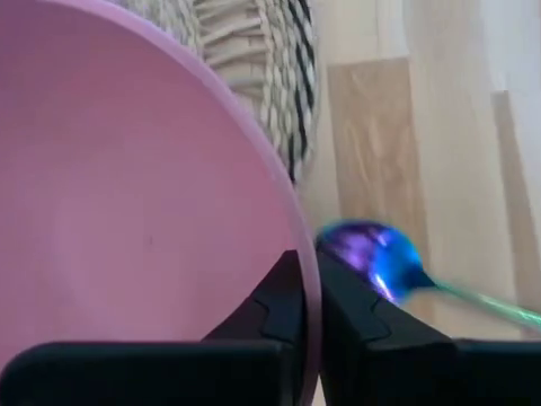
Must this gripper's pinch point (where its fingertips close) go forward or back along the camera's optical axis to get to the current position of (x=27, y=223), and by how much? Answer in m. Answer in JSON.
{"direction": "forward", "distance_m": 0.018}

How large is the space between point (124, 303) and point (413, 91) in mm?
177

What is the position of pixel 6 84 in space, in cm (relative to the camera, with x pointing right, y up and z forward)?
(-8.2, 3.7, 11.3)

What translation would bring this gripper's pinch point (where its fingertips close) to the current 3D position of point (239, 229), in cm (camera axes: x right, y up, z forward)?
(-2.0, 1.2, 0.1)

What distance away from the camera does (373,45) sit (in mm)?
203

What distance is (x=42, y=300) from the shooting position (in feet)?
0.427

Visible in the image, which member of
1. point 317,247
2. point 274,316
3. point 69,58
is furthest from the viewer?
point 317,247

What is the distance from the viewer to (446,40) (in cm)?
20.0

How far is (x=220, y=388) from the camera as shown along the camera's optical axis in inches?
1.41

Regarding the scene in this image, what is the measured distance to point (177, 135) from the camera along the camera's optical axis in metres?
0.110

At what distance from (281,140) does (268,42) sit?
56mm

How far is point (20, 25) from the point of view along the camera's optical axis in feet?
0.342

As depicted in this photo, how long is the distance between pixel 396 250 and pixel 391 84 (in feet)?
0.303

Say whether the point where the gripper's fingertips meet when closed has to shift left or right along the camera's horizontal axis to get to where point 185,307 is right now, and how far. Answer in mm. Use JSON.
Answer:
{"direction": "left", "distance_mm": 39}

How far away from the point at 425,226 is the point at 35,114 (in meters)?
0.181

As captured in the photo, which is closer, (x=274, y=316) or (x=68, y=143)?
(x=274, y=316)

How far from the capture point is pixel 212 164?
0.109m

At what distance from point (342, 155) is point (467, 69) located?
3.27 inches

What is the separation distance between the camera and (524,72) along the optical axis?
196 millimetres

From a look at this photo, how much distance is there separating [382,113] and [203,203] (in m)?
0.129

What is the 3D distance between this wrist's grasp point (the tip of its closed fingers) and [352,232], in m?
0.073

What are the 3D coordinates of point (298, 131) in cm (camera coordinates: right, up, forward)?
(1.5, 3.9, 20.1)

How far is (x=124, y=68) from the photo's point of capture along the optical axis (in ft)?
0.342

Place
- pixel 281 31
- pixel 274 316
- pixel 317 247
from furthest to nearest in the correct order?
1. pixel 281 31
2. pixel 317 247
3. pixel 274 316

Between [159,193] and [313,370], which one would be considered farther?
[159,193]

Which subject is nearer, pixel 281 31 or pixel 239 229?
pixel 239 229

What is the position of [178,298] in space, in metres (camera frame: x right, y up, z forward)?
(-0.031, -0.032, 0.123)
